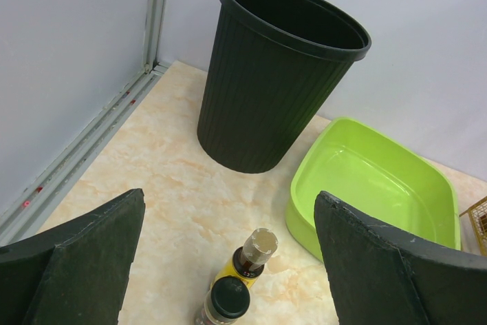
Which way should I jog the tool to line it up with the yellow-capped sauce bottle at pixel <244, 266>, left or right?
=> Right.
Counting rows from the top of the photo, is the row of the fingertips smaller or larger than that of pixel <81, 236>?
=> Smaller.
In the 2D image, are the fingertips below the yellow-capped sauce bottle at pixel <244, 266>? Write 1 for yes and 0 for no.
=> 0.
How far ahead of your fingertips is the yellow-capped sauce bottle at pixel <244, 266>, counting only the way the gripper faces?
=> Approx. 3.3 centimeters.
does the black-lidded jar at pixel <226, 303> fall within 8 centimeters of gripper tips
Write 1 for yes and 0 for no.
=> 0
